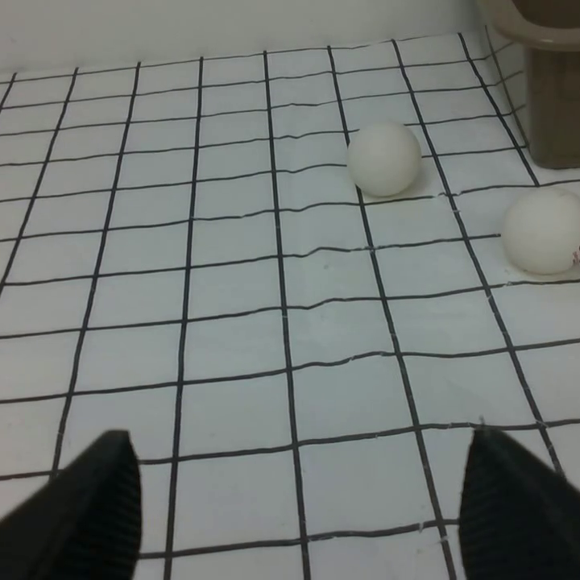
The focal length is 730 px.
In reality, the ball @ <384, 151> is 3.9 cm wide.
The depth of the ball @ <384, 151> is 38.5 cm.
